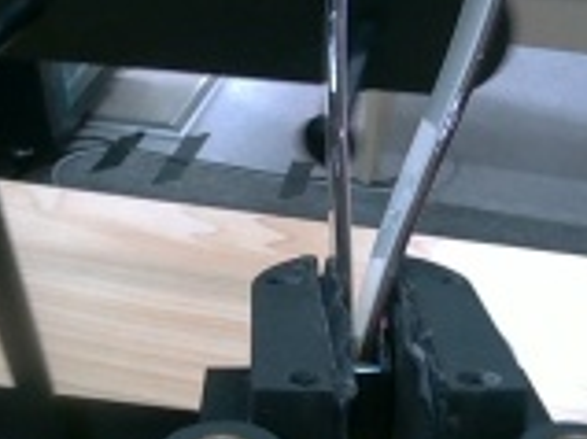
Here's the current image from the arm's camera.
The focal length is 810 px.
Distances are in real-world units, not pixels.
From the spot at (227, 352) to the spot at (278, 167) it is 1.4 m.
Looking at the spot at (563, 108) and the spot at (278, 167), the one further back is the spot at (563, 108).
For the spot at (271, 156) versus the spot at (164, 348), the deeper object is the spot at (271, 156).
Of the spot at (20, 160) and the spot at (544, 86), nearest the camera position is the spot at (20, 160).
